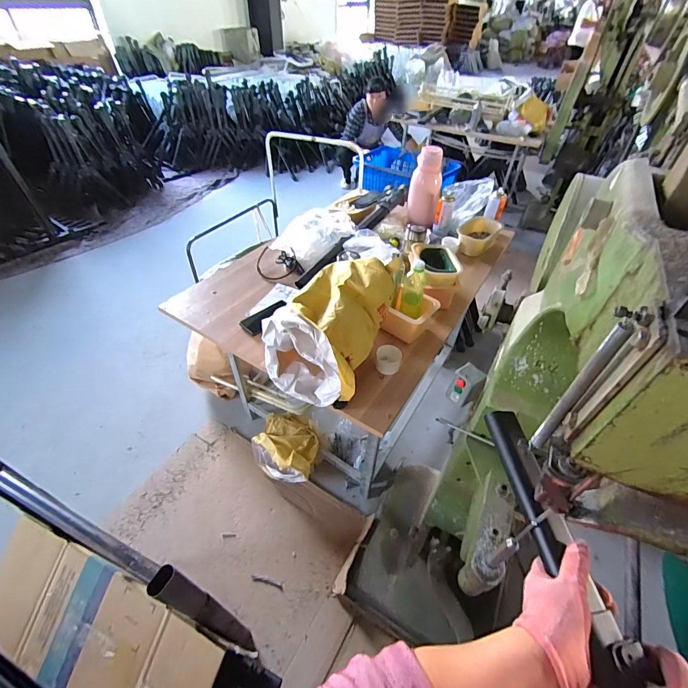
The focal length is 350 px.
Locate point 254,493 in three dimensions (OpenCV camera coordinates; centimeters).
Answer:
(-36.1, 60.7, 142.7)

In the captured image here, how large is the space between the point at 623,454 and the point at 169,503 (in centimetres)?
156.6

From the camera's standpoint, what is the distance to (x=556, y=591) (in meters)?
0.355

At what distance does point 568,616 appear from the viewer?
332mm

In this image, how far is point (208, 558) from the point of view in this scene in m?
1.267

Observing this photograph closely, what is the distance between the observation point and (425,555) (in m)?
1.158

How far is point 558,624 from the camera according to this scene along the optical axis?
0.326 metres

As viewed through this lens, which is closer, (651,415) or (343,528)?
(651,415)

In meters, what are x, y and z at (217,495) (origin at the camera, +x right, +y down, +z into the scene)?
(-0.506, 0.604, 1.406)

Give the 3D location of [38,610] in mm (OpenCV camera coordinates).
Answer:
(-694, 606, 800)

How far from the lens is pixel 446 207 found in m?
1.395

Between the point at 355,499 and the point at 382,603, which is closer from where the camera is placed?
the point at 382,603

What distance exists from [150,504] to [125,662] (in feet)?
2.341

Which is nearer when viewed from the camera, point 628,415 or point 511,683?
point 628,415

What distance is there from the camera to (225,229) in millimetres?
2123

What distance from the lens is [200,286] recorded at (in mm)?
1221

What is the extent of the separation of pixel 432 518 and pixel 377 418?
55.3cm

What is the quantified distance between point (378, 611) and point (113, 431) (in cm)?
138.5

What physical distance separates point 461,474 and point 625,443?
636 mm

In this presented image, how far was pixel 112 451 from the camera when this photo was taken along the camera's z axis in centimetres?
157.2

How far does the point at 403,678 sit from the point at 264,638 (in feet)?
3.529

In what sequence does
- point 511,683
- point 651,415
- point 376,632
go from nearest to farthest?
point 651,415 → point 511,683 → point 376,632

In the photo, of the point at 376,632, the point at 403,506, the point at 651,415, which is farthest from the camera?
the point at 403,506
